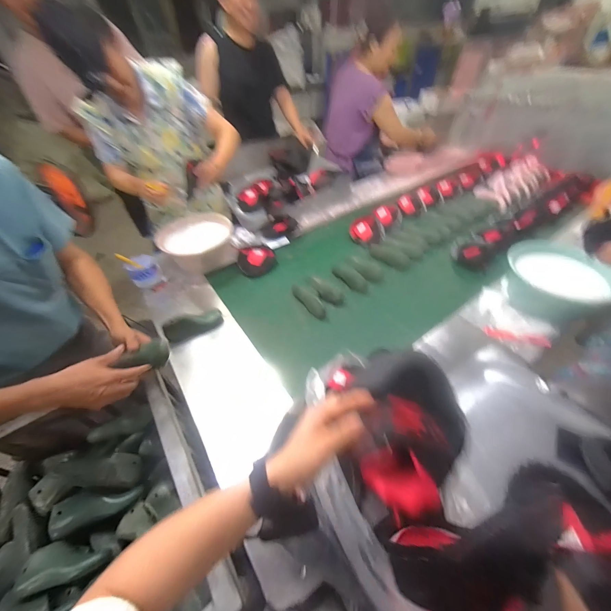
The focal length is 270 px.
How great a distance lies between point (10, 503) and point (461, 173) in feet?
7.960

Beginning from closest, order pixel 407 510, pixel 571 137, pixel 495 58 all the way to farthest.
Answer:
pixel 407 510, pixel 571 137, pixel 495 58

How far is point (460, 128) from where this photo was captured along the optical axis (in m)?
1.912

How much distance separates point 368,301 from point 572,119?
1.652m

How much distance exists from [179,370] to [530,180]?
2131 millimetres

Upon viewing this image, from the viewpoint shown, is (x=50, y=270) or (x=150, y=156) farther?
(x=150, y=156)

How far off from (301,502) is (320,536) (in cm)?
17.1

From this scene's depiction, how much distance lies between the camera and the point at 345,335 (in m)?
0.913

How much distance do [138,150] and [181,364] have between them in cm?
90.3

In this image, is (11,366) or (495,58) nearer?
(11,366)

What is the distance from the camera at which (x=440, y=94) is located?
1.854 meters

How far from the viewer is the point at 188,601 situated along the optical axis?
558mm

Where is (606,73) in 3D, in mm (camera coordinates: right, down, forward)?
(1557, -1200, 1386)

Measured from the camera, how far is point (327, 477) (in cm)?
42.4

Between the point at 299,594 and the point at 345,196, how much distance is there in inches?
62.89

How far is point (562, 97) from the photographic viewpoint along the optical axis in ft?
4.908

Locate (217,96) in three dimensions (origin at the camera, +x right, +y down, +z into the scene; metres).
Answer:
(-0.538, -1.276, 1.632)

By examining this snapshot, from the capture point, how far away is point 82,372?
1.682ft

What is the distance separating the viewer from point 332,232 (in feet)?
4.452

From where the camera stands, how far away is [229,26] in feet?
4.771

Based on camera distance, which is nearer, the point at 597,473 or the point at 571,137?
the point at 597,473

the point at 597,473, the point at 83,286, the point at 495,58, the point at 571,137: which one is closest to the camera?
the point at 597,473

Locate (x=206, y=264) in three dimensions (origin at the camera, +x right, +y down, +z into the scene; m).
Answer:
(-0.422, -0.176, 1.139)
